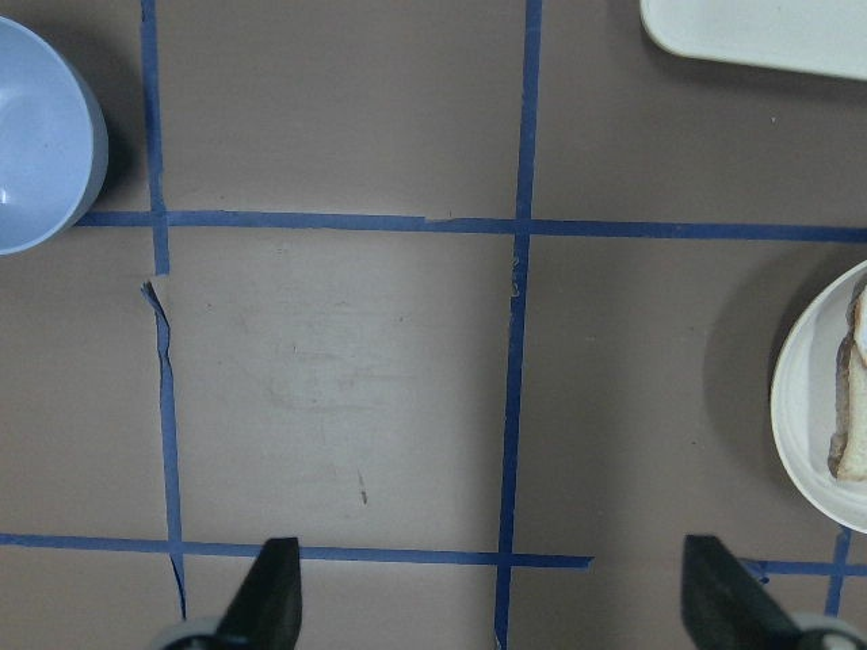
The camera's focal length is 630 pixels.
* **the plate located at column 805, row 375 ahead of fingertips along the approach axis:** 26.1cm
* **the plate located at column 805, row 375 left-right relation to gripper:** right
